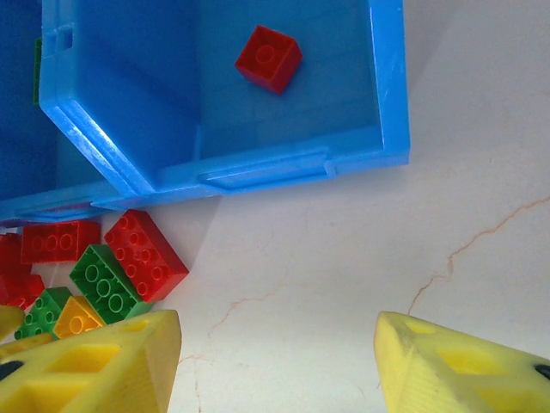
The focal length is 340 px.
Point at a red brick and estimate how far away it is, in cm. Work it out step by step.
Position in the image: (269, 57)
Endpoints: (255, 83), (284, 34)
Apparent span = √((284 - 255)² + (83 - 34)²) = 57 px
True span ≈ 3.6 cm
Distance from the camera = focal length · true span / apparent span = 340 · 3.6 / 57 = 21.5 cm
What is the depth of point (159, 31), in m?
0.226
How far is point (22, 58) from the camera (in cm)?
29.0
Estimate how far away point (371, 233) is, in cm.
20.8
